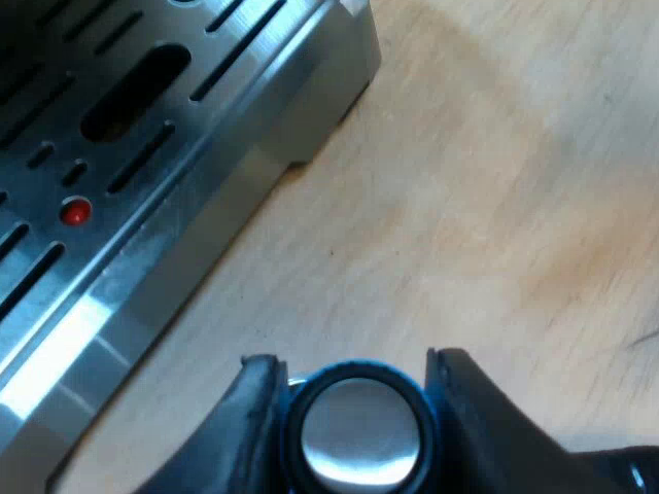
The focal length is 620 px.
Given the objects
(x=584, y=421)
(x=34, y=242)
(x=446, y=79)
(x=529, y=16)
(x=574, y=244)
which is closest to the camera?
(x=34, y=242)

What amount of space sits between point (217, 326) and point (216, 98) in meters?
0.092

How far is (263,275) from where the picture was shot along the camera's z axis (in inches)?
10.62

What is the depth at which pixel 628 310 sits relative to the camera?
26.6 centimetres

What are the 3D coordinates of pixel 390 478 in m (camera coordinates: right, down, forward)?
(0.008, 0.031, 0.090)

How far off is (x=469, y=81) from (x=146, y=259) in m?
0.196

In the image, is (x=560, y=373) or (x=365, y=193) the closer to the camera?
(x=560, y=373)

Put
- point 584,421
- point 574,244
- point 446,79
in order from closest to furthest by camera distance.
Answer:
point 584,421, point 574,244, point 446,79

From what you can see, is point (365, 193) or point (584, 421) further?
point (365, 193)

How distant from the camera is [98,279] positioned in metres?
0.207

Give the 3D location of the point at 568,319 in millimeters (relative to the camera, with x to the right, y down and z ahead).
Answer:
(97, 24, 264)

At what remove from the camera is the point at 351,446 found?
0.092m

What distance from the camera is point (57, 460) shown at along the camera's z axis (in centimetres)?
20.6

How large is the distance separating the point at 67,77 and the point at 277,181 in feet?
0.317

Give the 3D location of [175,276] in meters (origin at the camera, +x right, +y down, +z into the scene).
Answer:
(-0.059, 0.005, 0.228)

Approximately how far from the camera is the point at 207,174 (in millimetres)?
229

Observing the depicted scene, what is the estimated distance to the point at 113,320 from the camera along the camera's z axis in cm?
20.7

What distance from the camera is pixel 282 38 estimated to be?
0.257 metres

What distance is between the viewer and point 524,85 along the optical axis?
32.4cm

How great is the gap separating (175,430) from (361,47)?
0.183 metres

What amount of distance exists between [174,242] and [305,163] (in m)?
0.096

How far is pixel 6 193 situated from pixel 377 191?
152 millimetres

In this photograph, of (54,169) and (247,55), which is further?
(247,55)
